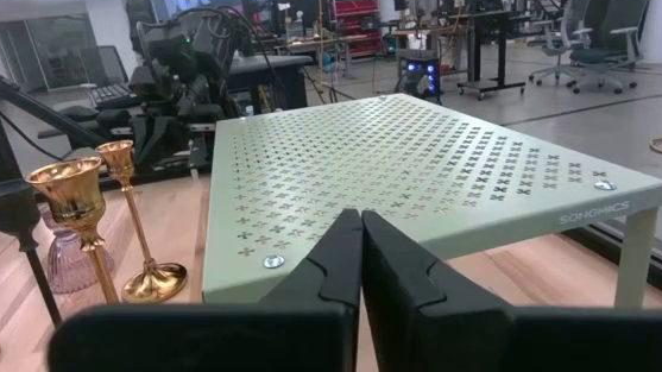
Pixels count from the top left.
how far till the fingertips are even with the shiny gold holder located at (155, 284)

Close to 23.6 cm.

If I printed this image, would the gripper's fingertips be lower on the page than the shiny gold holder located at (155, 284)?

No.

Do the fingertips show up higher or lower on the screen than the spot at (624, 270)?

In the picture, the fingertips appear higher than the spot at (624, 270).

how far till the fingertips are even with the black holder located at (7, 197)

Close to 11.8 cm.

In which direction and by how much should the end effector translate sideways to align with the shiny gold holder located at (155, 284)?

From here, 18.9 cm to the left.

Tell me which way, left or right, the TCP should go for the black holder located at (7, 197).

It's left for the black holder located at (7, 197).

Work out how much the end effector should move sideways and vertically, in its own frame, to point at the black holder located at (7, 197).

It's 20.8 cm to the left and 4.9 cm down.

